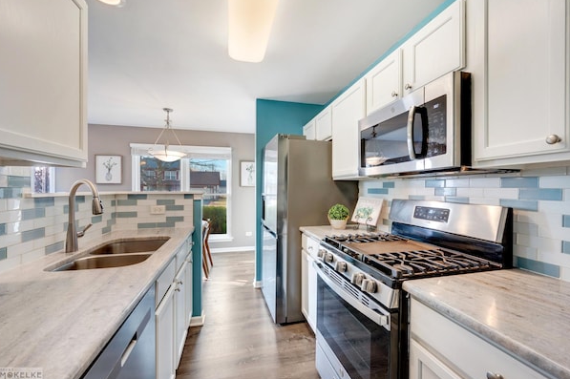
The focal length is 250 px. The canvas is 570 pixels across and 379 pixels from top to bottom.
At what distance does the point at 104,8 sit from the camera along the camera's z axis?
5.44ft

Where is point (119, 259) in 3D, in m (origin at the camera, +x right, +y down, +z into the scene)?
(-1.00, 0.42, 1.53)

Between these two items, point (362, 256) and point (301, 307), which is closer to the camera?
point (362, 256)

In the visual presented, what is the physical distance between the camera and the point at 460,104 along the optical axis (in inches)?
42.1

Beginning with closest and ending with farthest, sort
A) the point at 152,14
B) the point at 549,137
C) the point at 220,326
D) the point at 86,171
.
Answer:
1. the point at 549,137
2. the point at 152,14
3. the point at 220,326
4. the point at 86,171

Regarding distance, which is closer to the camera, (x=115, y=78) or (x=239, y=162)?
(x=115, y=78)

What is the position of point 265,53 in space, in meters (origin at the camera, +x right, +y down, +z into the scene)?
(-0.16, -1.18, 2.17)

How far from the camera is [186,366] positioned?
5.86ft

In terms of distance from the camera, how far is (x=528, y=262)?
1.08m

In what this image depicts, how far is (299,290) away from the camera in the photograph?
2319 mm

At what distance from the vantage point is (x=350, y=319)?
1.28 metres

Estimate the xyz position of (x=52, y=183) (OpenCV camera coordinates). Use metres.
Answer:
(-4.20, -0.10, 4.61)

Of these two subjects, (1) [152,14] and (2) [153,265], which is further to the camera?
(1) [152,14]

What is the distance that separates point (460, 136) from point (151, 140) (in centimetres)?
510

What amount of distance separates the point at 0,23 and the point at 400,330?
163 centimetres

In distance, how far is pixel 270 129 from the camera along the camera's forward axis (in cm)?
323

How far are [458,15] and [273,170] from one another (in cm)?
173

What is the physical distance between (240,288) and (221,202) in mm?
2279

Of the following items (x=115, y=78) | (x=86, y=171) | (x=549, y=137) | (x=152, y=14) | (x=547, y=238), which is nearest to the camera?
(x=549, y=137)

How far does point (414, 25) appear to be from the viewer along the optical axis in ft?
5.78

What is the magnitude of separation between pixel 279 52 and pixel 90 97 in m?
2.73

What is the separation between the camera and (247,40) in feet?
5.33

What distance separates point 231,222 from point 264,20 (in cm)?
407
